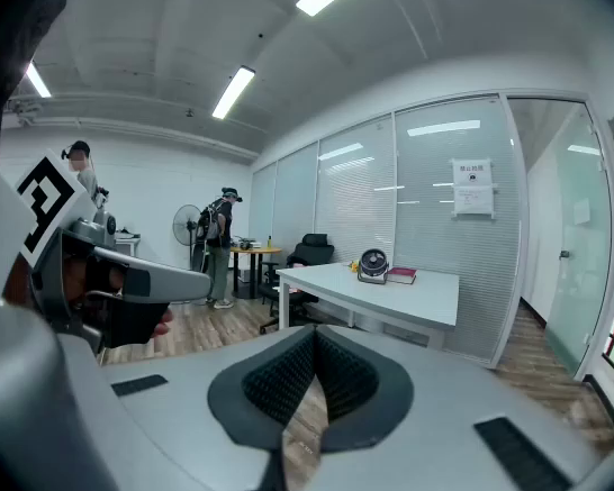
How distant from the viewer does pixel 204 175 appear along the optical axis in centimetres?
337.6

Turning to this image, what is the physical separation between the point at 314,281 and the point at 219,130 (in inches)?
160.38

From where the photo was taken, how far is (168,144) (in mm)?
2769

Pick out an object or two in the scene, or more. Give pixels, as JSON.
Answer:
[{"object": "notice", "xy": [471, 192]}]

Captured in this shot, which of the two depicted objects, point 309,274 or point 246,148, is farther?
point 246,148

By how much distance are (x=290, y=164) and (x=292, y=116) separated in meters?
1.041

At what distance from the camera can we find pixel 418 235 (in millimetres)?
1355

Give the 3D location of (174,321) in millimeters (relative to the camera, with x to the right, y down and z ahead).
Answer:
(-1481, 856, 1555)

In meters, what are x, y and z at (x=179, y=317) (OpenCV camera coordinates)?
(-1.507, 0.849, 1.670)

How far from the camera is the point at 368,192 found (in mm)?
1715

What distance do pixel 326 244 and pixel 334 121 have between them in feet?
5.625

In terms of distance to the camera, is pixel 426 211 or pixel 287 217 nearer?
pixel 426 211

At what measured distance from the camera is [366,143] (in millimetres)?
1704

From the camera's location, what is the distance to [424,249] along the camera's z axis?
1322mm

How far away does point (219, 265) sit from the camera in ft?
6.821

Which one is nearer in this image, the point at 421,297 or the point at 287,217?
the point at 421,297

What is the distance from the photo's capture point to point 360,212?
1795mm

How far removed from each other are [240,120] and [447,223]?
3732mm
